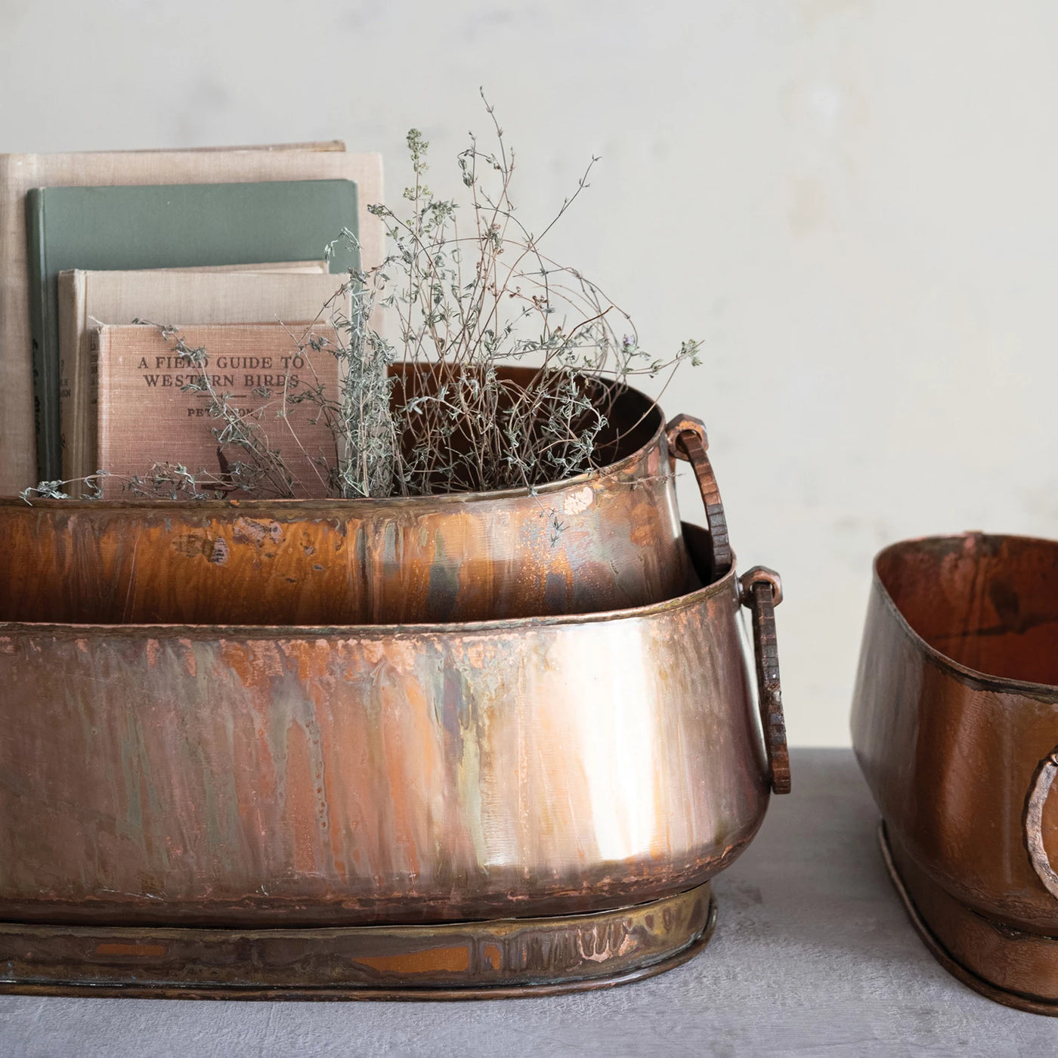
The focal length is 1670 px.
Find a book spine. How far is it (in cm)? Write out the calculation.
Position in the image: (40, 344)
Endpoints: (34, 187), (51, 479)
Apparent size = sqrt((51 - 34)^2 + (479 - 187)^2) = 292 px
Physical size ≈ 14.4 cm
Distance from the camera = focal length * physical size / apparent size = 1670 * 14.4 / 292 = 82.4 cm
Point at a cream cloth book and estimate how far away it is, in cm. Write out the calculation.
Position in the image: (169, 309)
Endpoints: (66, 366), (341, 275)
Apparent size = sqrt((341 - 66)^2 + (366 - 275)^2) = 290 px
Physical size ≈ 13.9 cm
Distance from the camera = focal length * physical size / apparent size = 1670 * 13.9 / 290 = 80.0 cm
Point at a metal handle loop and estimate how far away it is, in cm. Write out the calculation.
Position in the image: (768, 669)
Endpoints: (758, 566), (781, 793)
Apparent size = sqrt((781 - 758)^2 + (793 - 566)^2) = 228 px
Physical size ≈ 10.3 cm
Distance from the camera = focal length * physical size / apparent size = 1670 * 10.3 / 228 = 75.4 cm
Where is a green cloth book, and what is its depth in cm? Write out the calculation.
Position in the image: (166, 243)
Endpoints: (29, 304), (351, 180)
Apparent size = sqrt((351 - 29)^2 + (304 - 180)^2) = 345 px
Physical size ≈ 17.0 cm
Distance from the camera = focal length * physical size / apparent size = 1670 * 17.0 / 345 = 82.3 cm
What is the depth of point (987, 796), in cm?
69.7
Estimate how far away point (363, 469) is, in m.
0.75
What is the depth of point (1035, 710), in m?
0.68
